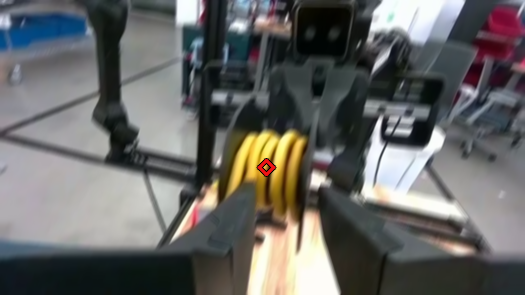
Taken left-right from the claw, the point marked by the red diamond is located 0.9 centimetres to the left.
